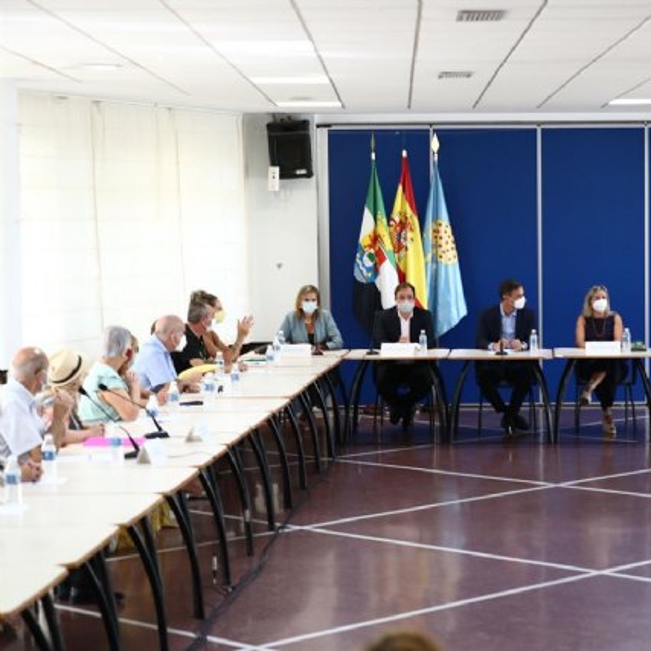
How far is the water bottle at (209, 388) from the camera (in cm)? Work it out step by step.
Opposite edges: (211, 373), (208, 406)
Actual span across the view: about 20.4 cm
Apparent span = sqrt((211 - 208)^2 + (406 - 373)^2) = 33 px
Focal length: about 1350 px
Depth = focal length * actual span / apparent span = 1350 * 20.4 / 33 = 834.5 cm
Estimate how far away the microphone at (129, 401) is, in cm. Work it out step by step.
Opposite edges: (102, 384), (162, 438)
Actual span across the view: about 40.0 cm
Apparent span = sqrt((162 - 102)^2 + (438 - 384)^2) = 81 px
Depth = focal length * actual span / apparent span = 1350 * 40.0 / 81 = 666.7 cm
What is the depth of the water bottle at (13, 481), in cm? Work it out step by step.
Opposite edges: (10, 457), (13, 505)
Actual span across the view: about 18.4 cm
Apparent span = sqrt((13 - 10)^2 + (505 - 457)^2) = 48 px
Depth = focal length * actual span / apparent span = 1350 * 18.4 / 48 = 517.5 cm
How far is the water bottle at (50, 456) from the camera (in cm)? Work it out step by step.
Opposite edges: (47, 434), (51, 478)
Actual span across the view: about 18.6 cm
Apparent span = sqrt((51 - 47)^2 + (478 - 434)^2) = 44 px
Depth = focal length * actual span / apparent span = 1350 * 18.6 / 44 = 570.7 cm
